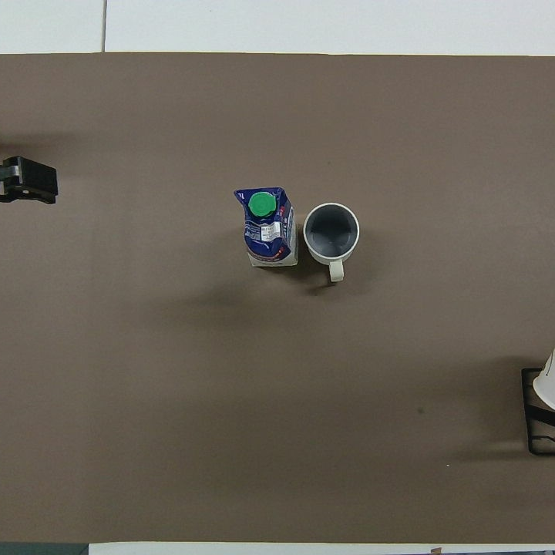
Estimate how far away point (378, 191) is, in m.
0.874
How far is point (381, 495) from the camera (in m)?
0.818
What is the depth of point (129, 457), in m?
0.821
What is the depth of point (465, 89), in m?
0.888
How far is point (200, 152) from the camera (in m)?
0.882
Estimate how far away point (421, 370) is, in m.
0.842
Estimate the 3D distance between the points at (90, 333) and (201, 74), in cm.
46.6
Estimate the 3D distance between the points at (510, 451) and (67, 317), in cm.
73.3
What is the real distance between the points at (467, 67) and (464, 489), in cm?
68.7
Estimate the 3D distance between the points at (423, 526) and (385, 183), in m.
0.545
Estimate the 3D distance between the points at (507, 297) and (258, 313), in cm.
40.1
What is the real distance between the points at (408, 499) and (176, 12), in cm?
89.4
